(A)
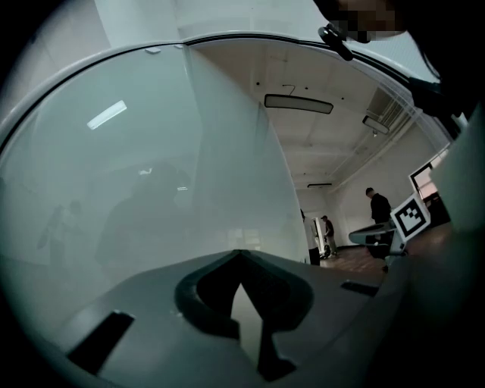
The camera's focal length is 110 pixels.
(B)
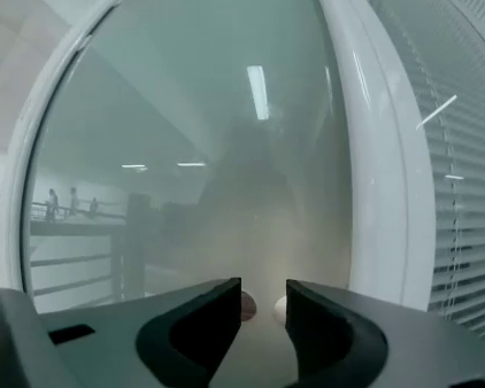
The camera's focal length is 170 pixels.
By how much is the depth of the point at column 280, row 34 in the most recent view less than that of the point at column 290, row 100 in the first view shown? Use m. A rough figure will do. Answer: 1.1 metres
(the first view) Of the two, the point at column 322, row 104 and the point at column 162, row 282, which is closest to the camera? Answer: the point at column 162, row 282
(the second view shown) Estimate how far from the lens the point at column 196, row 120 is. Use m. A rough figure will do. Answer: around 0.2 metres
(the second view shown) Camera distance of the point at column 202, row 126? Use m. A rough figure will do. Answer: around 0.2 metres
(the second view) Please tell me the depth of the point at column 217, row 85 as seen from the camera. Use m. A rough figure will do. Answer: around 0.2 metres
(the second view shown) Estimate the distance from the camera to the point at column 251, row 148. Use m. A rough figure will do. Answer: around 0.2 metres
